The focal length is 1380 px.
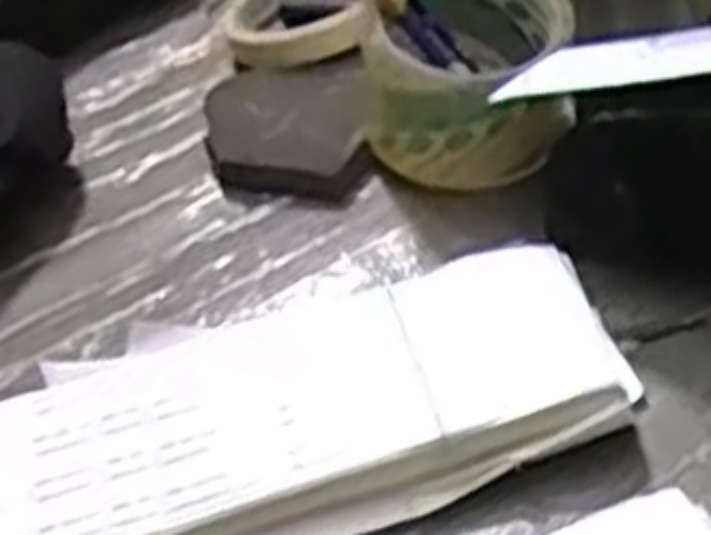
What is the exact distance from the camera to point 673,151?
1.781 feet

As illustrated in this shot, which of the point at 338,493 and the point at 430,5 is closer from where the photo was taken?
the point at 338,493

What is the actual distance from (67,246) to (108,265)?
0.027m

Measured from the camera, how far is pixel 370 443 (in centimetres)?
49.0

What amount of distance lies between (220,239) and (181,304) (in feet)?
0.135

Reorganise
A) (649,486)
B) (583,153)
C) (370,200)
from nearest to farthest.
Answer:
(649,486) → (583,153) → (370,200)

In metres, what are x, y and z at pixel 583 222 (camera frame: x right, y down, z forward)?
(0.092, -0.018, 0.555)

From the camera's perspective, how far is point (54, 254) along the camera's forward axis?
62.7 cm

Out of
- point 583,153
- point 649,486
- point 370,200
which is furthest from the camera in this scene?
point 370,200

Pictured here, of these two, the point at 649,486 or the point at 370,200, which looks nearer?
the point at 649,486

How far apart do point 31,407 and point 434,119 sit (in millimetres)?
196

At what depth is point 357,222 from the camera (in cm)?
60.9

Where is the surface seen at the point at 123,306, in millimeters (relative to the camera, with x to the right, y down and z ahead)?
(-96, 16, 595)

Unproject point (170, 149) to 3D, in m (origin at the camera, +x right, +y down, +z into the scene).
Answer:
(-0.086, -0.056, 0.664)

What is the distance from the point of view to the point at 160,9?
29.70 inches

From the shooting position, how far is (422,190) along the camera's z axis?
0.614 m

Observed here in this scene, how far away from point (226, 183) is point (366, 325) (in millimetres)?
138

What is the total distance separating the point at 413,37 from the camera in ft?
2.005

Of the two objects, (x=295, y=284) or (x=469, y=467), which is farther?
(x=295, y=284)

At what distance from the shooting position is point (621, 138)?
550 mm

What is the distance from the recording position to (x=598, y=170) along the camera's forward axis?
552 millimetres

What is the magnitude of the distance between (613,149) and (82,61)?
295 millimetres

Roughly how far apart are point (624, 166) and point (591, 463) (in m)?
0.127
